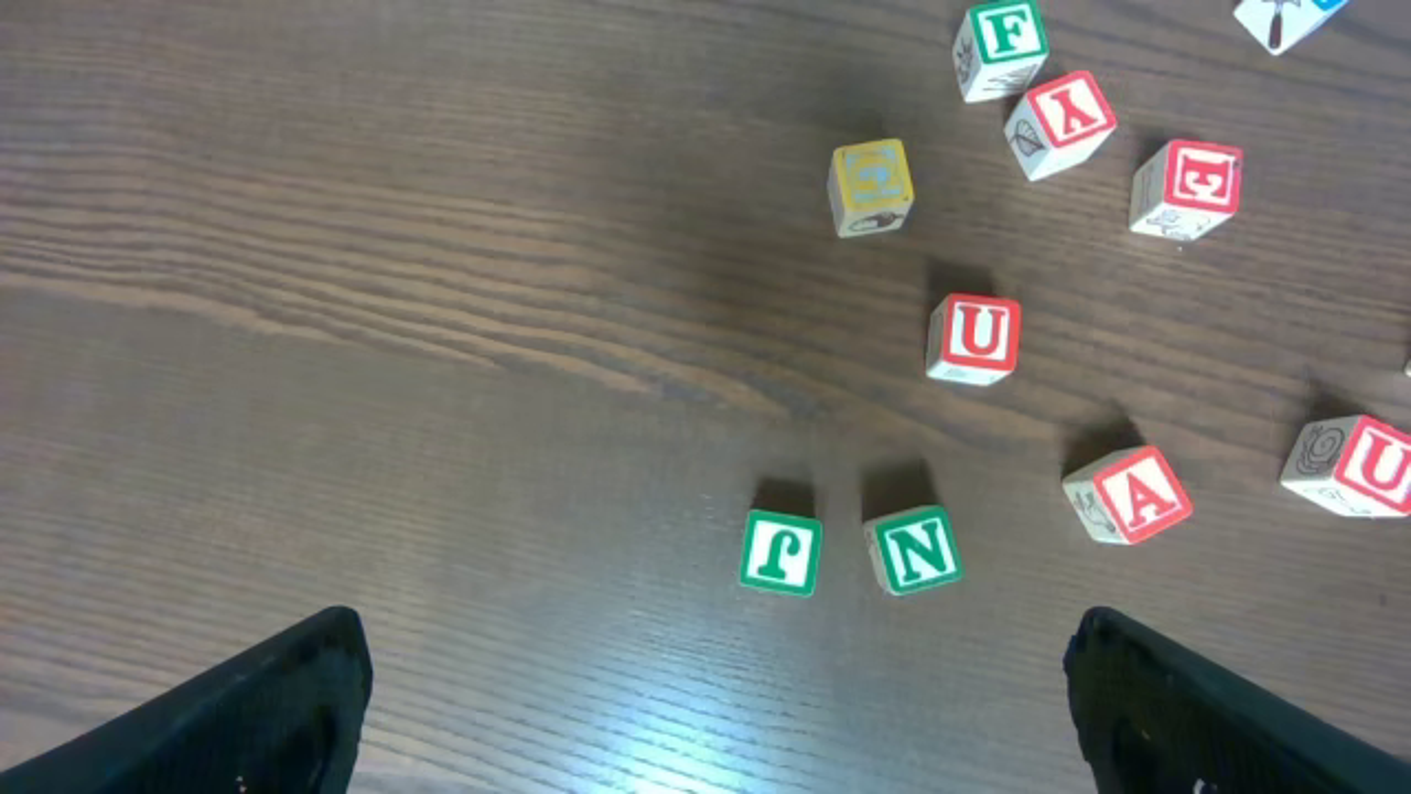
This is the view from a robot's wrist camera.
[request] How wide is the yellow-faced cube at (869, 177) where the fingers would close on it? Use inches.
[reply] 1.4
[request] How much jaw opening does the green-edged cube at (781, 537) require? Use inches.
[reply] 1.2
